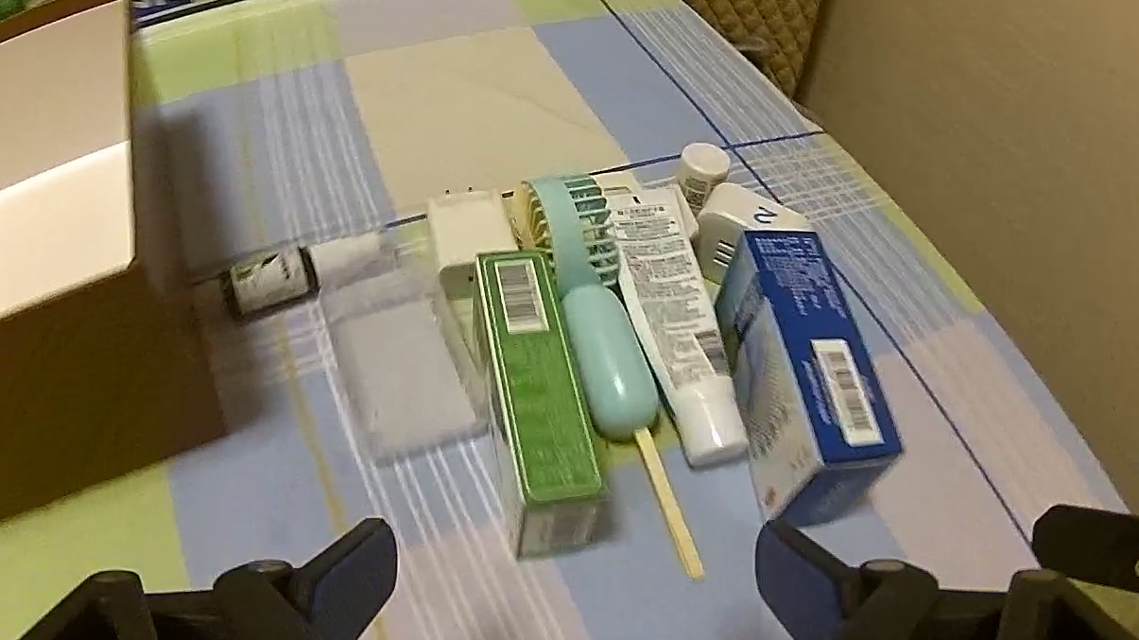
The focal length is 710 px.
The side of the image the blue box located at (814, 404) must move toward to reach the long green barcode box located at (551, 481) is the left.
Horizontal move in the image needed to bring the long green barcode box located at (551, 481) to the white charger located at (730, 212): right.
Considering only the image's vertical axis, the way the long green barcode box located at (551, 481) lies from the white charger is down.
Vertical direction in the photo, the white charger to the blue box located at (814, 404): down.
